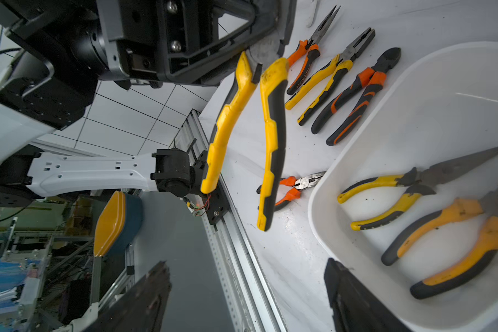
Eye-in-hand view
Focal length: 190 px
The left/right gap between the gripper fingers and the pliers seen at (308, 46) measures 123 mm right.
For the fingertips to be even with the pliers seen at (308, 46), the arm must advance 389 mm.
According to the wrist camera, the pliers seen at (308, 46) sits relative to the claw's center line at 123 mm up.
